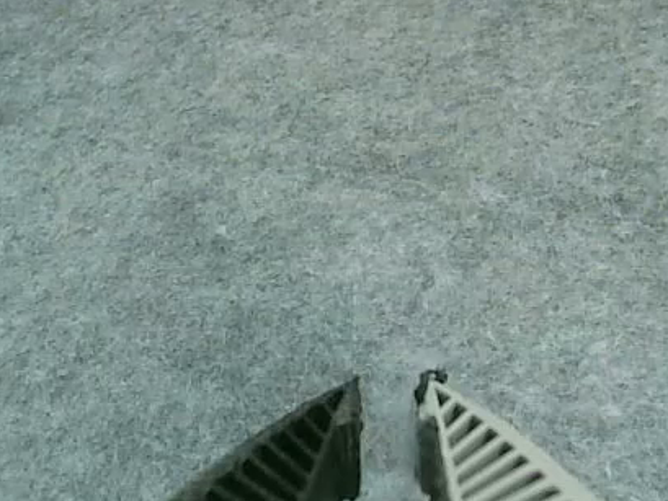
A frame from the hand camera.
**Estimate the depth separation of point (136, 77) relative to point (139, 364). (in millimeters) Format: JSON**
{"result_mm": 71}

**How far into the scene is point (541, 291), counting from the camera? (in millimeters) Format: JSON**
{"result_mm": 205}

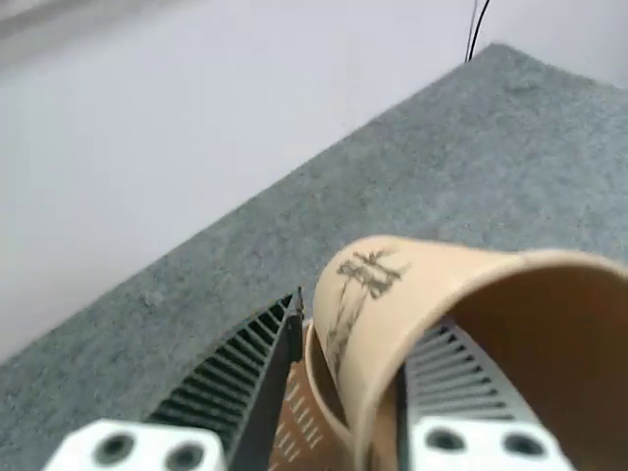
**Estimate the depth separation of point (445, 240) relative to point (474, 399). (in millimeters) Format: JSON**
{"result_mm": 315}

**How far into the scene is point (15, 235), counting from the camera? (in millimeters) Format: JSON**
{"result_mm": 351}

